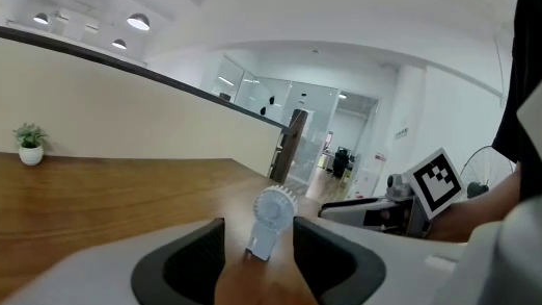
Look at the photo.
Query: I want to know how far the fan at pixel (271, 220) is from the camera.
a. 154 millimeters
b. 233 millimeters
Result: b
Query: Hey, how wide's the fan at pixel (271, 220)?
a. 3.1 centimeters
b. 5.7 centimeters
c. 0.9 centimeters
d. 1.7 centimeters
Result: b
